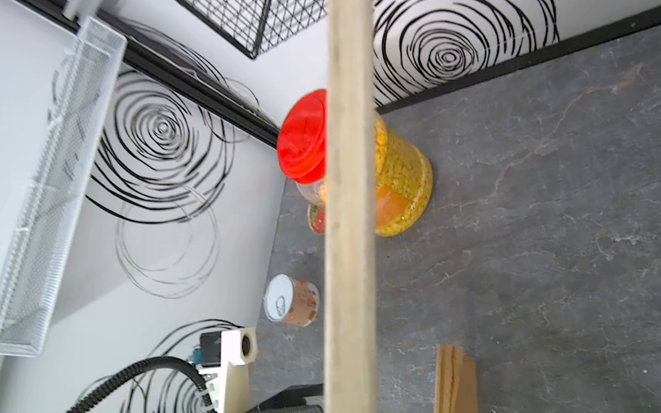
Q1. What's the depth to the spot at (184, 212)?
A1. 0.770 m

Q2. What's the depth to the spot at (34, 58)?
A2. 0.642 m

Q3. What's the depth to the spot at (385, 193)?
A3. 0.504 m

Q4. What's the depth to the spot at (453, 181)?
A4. 0.545 m

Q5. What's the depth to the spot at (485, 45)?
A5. 0.571 m

